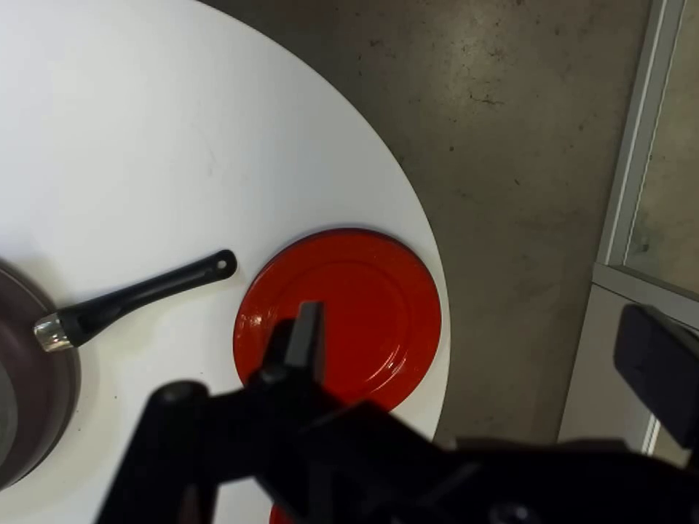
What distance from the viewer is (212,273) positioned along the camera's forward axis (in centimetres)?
57.5

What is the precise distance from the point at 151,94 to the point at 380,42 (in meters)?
0.811

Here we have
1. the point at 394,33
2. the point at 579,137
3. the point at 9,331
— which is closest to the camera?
the point at 9,331

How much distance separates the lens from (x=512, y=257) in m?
1.472

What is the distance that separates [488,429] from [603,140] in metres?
0.908

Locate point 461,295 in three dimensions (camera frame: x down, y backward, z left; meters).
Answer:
(0.094, -1.469, -0.312)

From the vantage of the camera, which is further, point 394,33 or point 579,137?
point 579,137

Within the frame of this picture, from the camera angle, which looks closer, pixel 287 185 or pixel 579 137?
pixel 287 185

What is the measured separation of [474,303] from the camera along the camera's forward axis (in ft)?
4.876

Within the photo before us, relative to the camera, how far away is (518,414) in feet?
5.324

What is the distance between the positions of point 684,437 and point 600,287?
1.588m

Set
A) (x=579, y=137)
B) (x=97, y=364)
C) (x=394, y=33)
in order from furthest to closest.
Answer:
1. (x=579, y=137)
2. (x=394, y=33)
3. (x=97, y=364)

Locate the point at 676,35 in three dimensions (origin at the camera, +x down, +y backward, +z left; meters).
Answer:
(-0.664, -1.531, -0.955)

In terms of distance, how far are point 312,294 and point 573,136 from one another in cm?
111.9

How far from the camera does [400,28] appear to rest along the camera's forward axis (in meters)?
1.237

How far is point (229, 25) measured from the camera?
545mm

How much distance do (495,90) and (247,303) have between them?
3.309ft

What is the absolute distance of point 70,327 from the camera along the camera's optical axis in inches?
20.96

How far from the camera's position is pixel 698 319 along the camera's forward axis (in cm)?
128.4

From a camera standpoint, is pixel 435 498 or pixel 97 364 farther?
pixel 97 364

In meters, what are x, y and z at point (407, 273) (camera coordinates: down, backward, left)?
(0.012, -0.582, -0.064)

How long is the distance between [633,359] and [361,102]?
1.182 m

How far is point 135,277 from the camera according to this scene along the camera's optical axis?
589 millimetres
